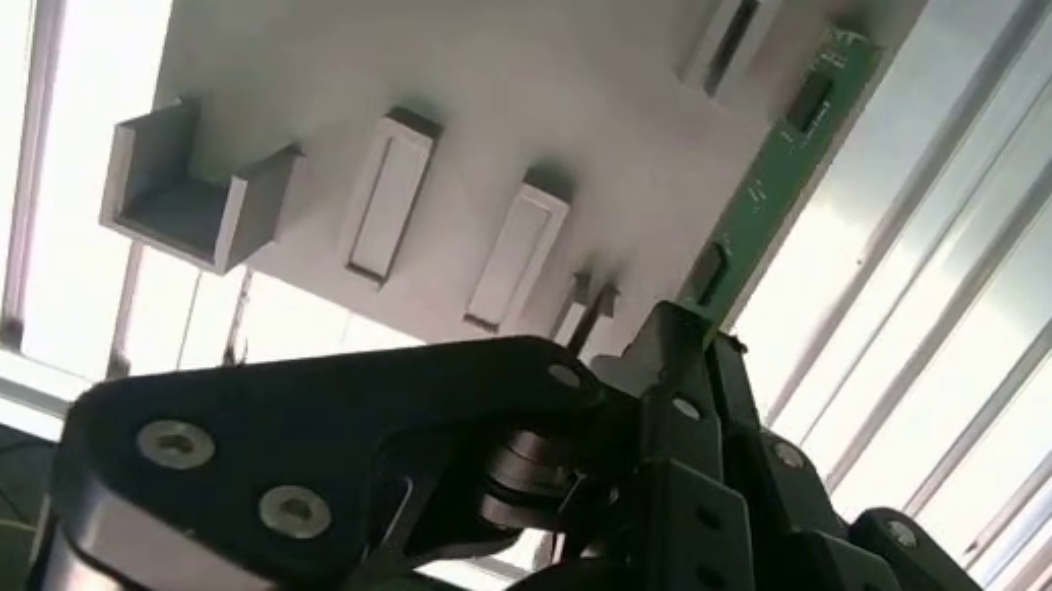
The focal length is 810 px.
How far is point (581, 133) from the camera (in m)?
0.261
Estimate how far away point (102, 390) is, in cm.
7.5
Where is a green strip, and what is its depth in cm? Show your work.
Location: (797, 143)
Endpoints: (699, 311), (860, 36)
Size in the image = √((860 - 699)² + (311 - 36)²) = 319 px
Actual size ≈ 6.5 cm
Depth = focal length × actual size / size in the image = 810 × 6.5 / 319 = 16.5 cm
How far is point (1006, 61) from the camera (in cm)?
25.9
